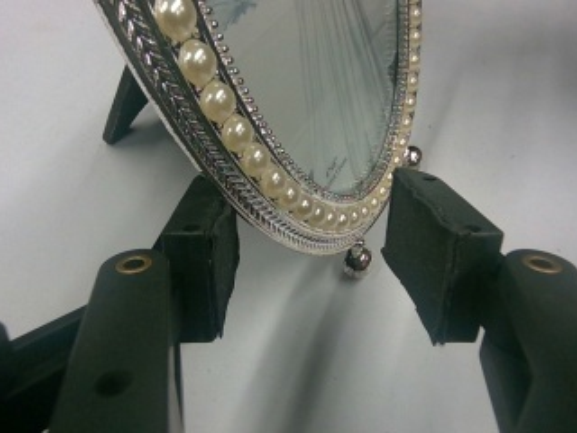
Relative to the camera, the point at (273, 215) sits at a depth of 9.2cm.
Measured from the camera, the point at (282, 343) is 13.2cm away.
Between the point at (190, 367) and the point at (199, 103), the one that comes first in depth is the point at (199, 103).
